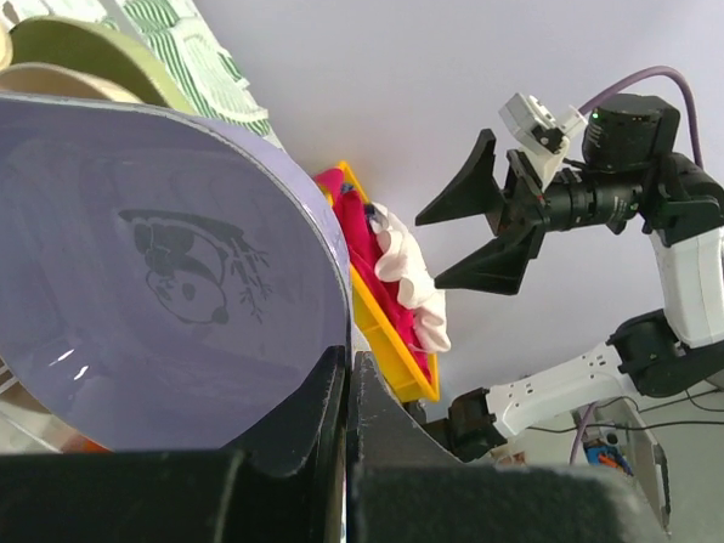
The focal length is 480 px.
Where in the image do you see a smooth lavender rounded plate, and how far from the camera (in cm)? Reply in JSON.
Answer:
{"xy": [139, 286], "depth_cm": 18.4}

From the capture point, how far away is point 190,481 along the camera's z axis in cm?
3.2

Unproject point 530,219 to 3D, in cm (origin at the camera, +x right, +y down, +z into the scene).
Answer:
(14.1, -4.4, 39.4)

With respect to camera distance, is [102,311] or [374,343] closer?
[102,311]

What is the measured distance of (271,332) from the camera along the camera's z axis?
17.8cm

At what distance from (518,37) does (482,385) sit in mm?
709

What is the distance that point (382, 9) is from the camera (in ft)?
2.274

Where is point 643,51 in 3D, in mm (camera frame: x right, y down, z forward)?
(411, -321, 675)

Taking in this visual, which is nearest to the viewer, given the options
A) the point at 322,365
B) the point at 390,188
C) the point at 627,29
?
the point at 322,365

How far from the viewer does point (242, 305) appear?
17.9 cm

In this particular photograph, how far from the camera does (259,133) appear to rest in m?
0.642

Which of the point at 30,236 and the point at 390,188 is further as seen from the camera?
the point at 390,188

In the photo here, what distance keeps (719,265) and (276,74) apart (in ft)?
2.164

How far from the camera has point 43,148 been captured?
0.152m

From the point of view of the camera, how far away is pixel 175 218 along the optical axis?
0.166 meters

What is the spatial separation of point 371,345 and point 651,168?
17.52 inches

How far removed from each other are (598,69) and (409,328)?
1.601 feet

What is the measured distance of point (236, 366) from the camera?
0.610 ft
